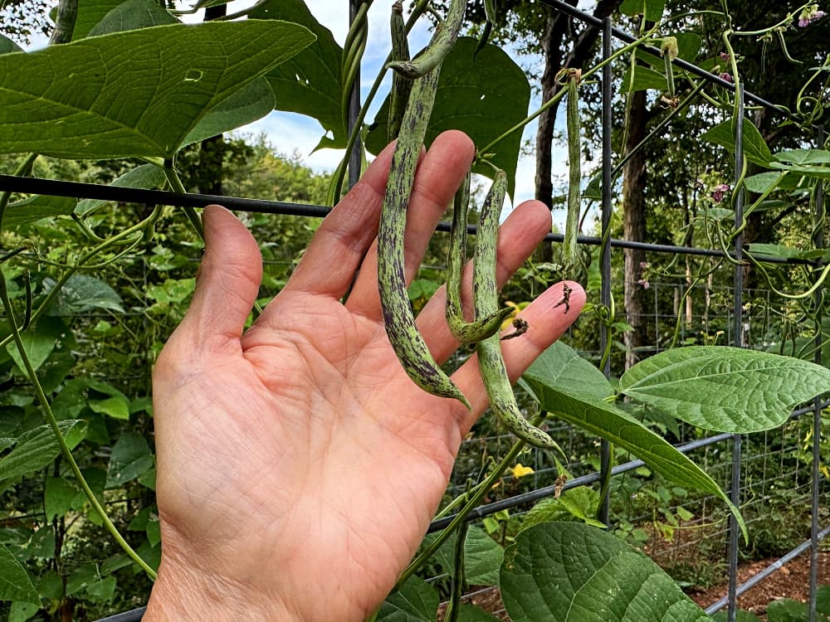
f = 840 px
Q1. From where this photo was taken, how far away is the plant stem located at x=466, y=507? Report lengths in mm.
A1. 415 millimetres

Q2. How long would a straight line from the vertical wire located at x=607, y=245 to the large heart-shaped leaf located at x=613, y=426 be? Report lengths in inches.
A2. 7.5 inches

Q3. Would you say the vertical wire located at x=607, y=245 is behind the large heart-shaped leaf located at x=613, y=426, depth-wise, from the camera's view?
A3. yep

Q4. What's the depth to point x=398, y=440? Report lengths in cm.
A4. 40.2 centimetres

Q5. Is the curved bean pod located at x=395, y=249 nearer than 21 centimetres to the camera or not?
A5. nope

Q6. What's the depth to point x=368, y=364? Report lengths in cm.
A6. 41.0 centimetres

